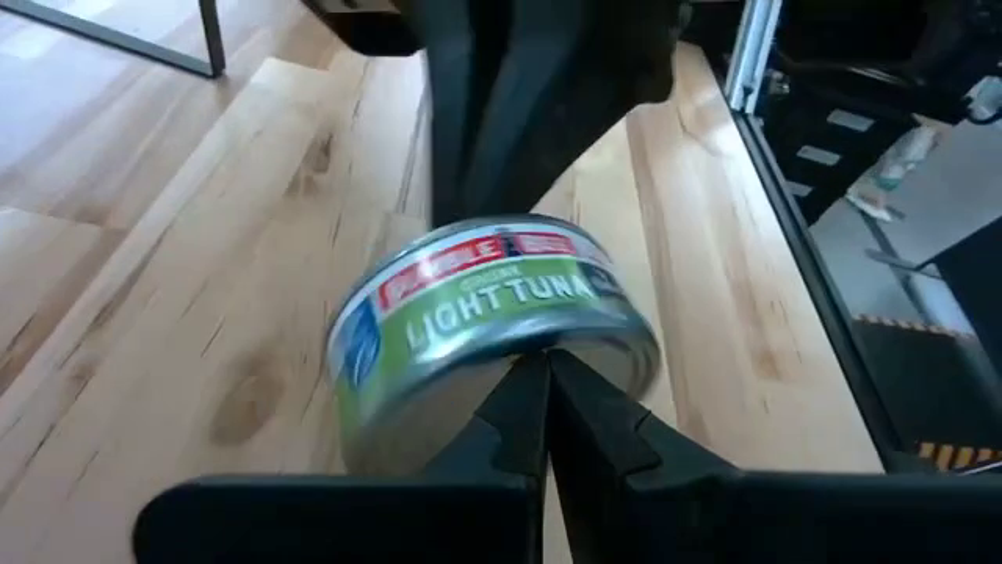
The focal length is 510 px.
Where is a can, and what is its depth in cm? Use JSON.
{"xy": [498, 289], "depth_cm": 10.5}
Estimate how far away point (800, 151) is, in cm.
52.8
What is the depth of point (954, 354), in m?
1.64
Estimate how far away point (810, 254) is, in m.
0.30
